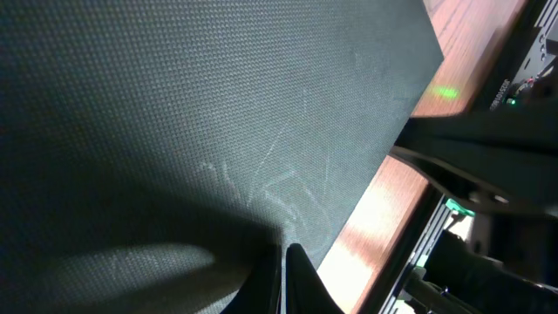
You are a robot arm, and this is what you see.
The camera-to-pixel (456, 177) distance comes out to 0.155 meters.
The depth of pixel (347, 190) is 0.114 meters.
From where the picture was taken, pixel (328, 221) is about 0.110 meters away.
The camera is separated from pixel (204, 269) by 0.077 meters.
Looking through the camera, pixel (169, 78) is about 0.060 meters away.
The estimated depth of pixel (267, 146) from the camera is 0.081 meters.
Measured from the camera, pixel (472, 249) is 0.153 meters away.
